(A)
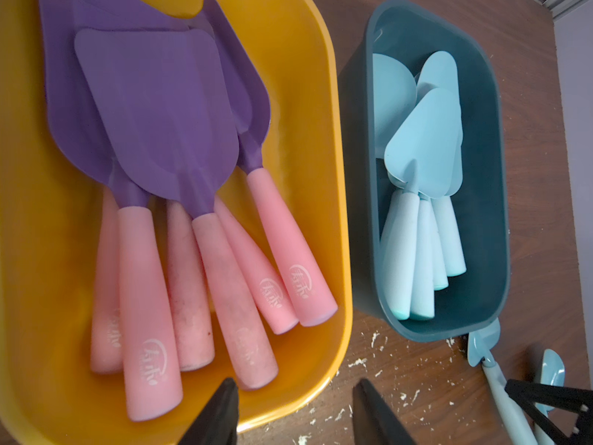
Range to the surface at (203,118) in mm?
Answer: Its depth is about 159 millimetres.
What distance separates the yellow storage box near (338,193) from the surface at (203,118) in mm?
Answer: That's roughly 96 millimetres.
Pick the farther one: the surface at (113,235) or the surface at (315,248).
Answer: It would be the surface at (315,248).
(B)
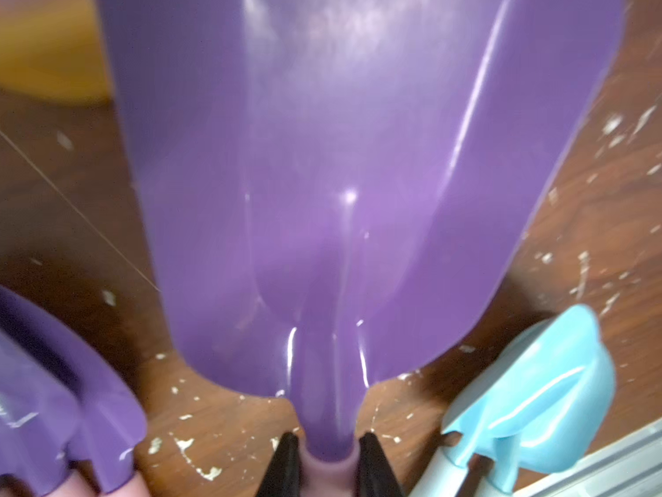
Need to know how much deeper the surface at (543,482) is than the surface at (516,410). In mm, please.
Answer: Roughly 43 millimetres.
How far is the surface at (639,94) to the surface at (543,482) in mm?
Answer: Roughly 231 millimetres in a straight line.
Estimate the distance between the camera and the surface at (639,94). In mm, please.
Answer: Estimated at 157 millimetres.
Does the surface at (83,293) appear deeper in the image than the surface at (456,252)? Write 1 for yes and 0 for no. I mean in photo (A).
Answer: 0
